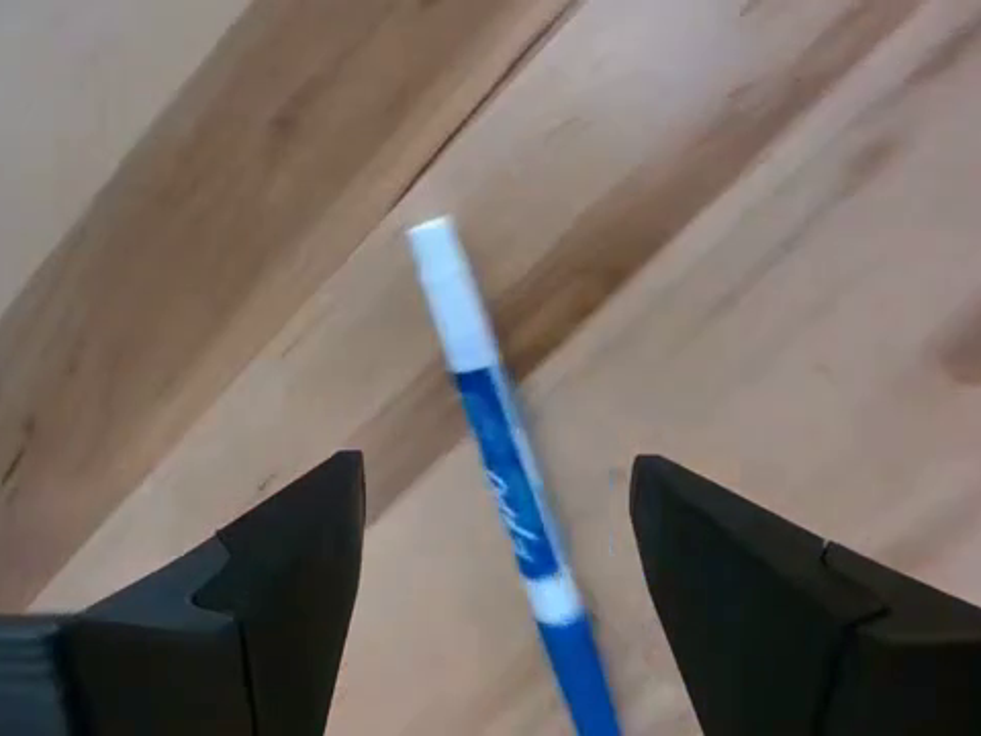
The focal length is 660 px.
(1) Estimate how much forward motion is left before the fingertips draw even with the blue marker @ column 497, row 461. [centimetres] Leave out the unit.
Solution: 2.8
